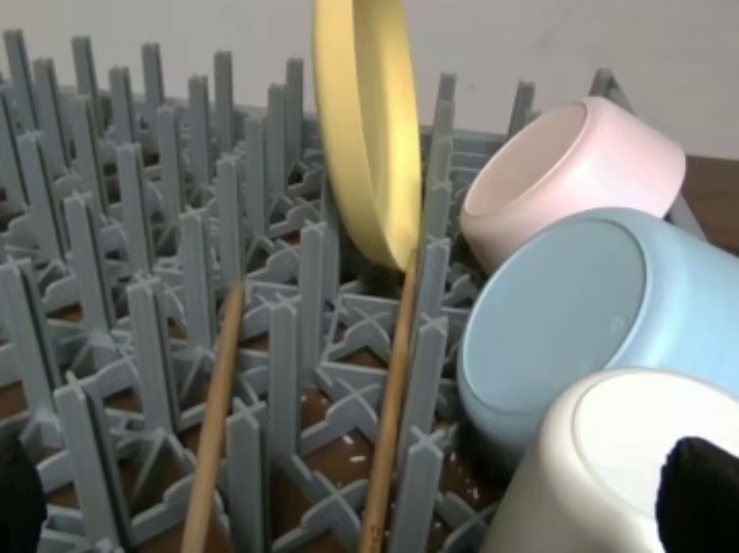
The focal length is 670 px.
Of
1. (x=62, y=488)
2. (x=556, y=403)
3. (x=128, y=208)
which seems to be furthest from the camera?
(x=128, y=208)

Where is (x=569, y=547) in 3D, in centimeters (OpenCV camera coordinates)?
(4.1, 5.6, 14.2)

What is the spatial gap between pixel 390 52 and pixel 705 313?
258 mm

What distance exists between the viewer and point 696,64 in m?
0.560

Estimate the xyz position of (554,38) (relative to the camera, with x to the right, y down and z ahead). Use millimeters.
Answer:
(154, -200, 556)

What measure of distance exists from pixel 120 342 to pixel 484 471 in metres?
0.180

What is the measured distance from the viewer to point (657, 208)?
0.987ft

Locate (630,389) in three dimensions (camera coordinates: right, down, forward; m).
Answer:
(0.061, 0.026, 0.160)

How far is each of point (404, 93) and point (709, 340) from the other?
0.858 feet

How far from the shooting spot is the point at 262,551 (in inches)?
9.18

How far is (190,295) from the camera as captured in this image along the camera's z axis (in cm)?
30.5

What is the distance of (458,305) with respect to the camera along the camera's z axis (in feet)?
1.226

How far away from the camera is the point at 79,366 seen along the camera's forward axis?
310 mm

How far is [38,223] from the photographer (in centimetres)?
37.3

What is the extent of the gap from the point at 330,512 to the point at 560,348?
105mm

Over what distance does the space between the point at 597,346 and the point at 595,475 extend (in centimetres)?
8.3

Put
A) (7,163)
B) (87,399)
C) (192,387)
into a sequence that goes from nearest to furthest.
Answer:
(87,399)
(192,387)
(7,163)

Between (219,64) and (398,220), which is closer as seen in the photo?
(398,220)

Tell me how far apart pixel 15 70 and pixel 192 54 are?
0.544 feet

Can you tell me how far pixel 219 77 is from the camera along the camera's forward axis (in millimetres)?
463

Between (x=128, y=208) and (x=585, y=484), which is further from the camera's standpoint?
(x=128, y=208)

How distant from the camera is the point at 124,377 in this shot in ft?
0.988

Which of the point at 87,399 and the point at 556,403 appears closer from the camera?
the point at 556,403
